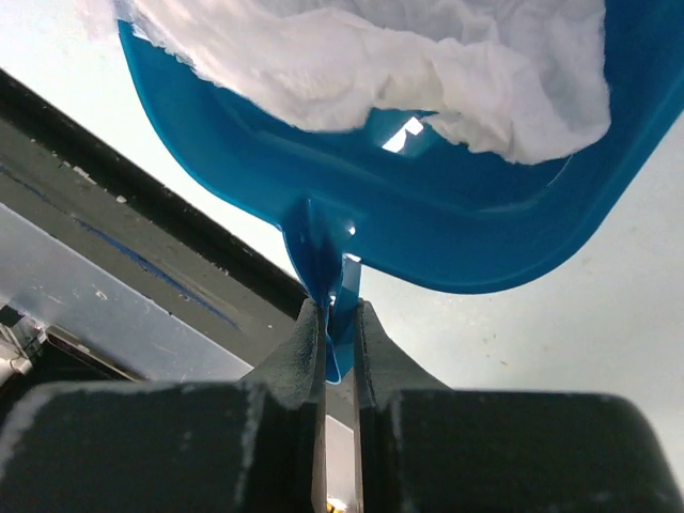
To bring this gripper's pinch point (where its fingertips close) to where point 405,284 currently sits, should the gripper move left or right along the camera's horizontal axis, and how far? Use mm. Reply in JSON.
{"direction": "right", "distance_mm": 35}

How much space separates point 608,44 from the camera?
10.9 cm

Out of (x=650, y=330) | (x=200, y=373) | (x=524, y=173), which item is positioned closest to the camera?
(x=524, y=173)

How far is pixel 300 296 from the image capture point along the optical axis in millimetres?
285

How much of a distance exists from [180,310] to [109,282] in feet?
0.25

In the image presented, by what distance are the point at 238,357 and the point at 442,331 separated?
214mm

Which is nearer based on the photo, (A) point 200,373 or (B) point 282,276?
(B) point 282,276

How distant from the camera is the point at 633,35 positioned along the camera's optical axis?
4.12 inches

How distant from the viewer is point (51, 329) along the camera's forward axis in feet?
1.99

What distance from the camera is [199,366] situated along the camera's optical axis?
0.46 metres

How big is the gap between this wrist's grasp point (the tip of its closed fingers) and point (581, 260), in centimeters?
10.1

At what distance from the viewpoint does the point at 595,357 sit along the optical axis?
0.21 meters

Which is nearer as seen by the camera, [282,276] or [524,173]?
[524,173]

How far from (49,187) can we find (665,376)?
15.01 inches

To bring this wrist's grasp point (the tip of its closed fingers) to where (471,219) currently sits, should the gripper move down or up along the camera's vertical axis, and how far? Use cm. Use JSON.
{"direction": "up", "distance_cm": 2.9}

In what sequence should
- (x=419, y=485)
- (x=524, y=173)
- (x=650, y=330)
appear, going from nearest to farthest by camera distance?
(x=419, y=485), (x=524, y=173), (x=650, y=330)

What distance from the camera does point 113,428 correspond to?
1.34 inches

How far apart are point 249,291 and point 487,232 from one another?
0.581 feet

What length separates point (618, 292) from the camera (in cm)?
17.3

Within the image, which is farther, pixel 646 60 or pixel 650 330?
pixel 650 330

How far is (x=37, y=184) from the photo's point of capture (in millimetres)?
290

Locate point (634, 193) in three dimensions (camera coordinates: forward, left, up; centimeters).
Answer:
(14.0, -9.8, 1.9)

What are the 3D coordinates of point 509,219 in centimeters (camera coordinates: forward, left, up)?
(15.2, -6.1, 1.1)

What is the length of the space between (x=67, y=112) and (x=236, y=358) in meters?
0.24

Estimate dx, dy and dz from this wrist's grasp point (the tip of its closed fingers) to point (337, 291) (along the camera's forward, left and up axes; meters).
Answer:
(-0.014, 0.000, 0.004)

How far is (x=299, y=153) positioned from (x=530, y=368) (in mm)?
178

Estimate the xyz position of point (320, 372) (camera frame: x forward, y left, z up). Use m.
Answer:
(0.086, 0.004, -0.025)
